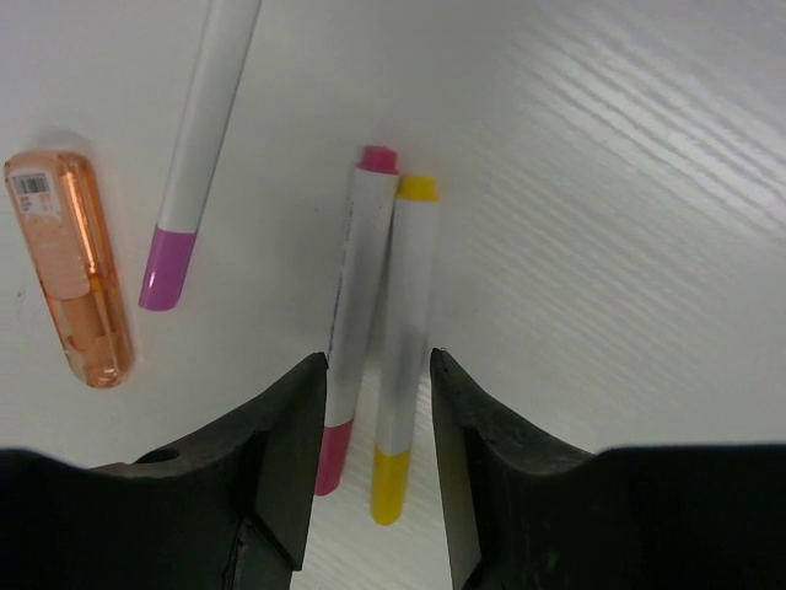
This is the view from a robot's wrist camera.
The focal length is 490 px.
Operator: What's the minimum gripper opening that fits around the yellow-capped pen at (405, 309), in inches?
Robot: 0.5 in
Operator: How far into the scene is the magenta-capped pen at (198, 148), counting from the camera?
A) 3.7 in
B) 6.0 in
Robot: B
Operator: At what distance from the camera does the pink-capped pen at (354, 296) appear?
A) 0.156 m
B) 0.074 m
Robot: A
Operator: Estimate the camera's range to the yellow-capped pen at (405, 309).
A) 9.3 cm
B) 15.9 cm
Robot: B
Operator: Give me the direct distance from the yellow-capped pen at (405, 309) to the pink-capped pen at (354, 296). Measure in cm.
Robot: 1.7 cm
